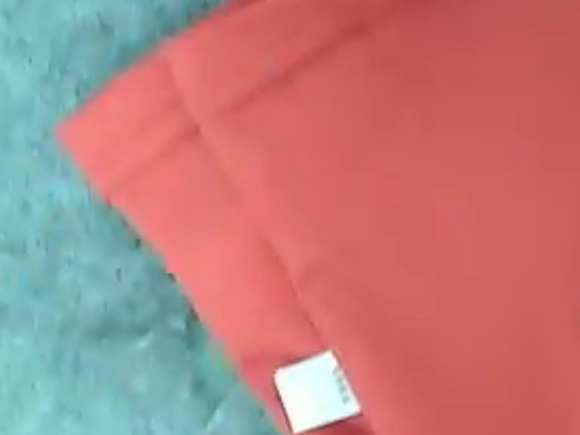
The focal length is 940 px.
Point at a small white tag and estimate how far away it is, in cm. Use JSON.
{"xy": [316, 391], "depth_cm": 20.9}
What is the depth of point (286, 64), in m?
0.20
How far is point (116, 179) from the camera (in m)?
0.21
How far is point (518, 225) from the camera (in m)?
0.21
